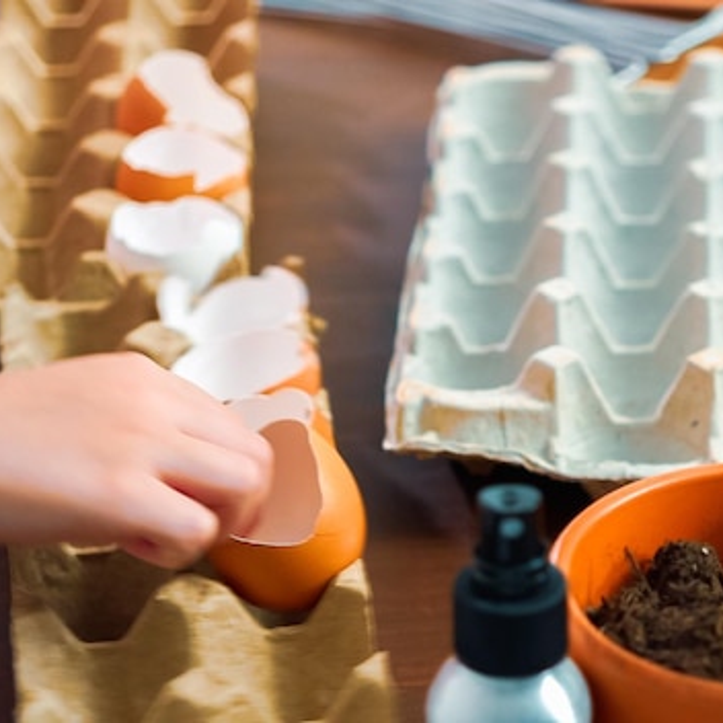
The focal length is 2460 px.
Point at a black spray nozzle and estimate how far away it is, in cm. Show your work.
Position in the image: (510, 590)
Edges: (510, 485), (510, 674)
Size in the image = 674 - 485 = 189 px
True size: about 3.9 cm
Depth = focal length * true size / size in the image = 2460 * 3.9 / 189 = 50.8 cm
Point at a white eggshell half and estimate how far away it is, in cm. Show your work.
Position in the image: (175, 237)
Edges: (107, 235), (243, 239)
Size in the image = sqrt((243 - 107)^2 + (239 - 235)^2) = 136 px
True size: about 4.3 cm
Depth = focal length * true size / size in the image = 2460 * 4.3 / 136 = 77.8 cm
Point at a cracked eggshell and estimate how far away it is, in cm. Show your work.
Position in the image: (294, 514)
Edges: (286, 611), (300, 397)
Size in the image = sqrt((300 - 286)^2 + (611 - 397)^2) = 214 px
True size: about 5.4 cm
Depth = focal length * true size / size in the image = 2460 * 5.4 / 214 = 62.1 cm
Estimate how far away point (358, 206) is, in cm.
96.8
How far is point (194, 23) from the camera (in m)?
1.02
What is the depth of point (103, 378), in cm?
58.5
